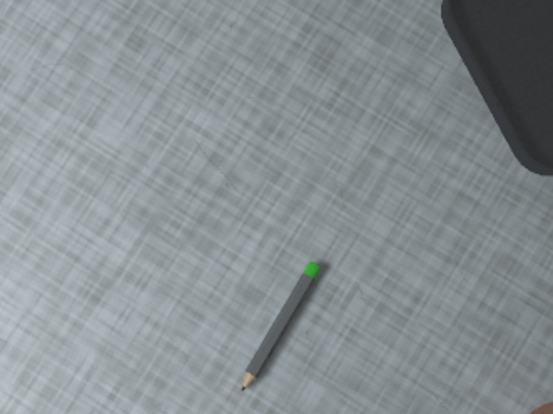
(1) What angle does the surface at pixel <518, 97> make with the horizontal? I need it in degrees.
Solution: 0
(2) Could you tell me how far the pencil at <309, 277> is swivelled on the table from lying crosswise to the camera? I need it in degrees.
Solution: 60
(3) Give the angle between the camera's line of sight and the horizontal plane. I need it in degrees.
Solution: 79
